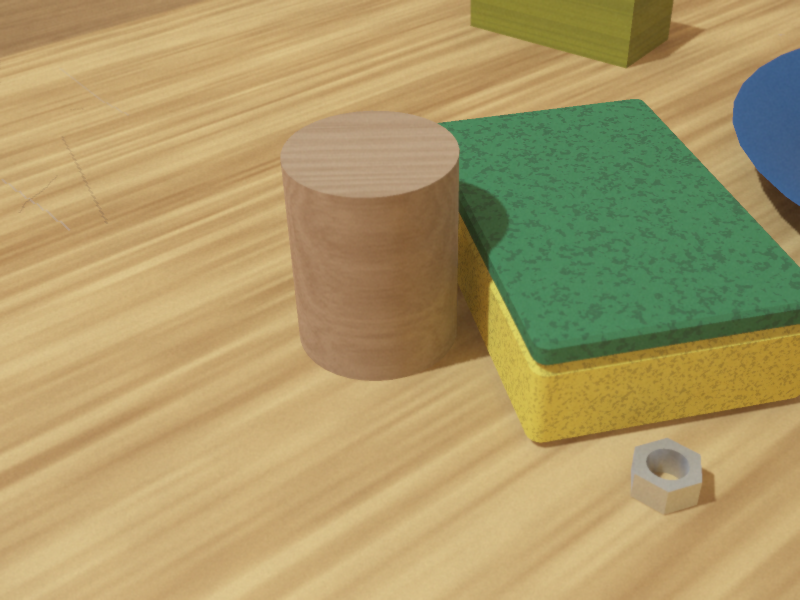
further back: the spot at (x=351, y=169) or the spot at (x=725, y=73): the spot at (x=725, y=73)
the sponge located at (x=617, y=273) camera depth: 21.0 centimetres
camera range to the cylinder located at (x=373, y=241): 20.4 centimetres
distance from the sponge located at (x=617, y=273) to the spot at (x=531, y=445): 4.1 centimetres
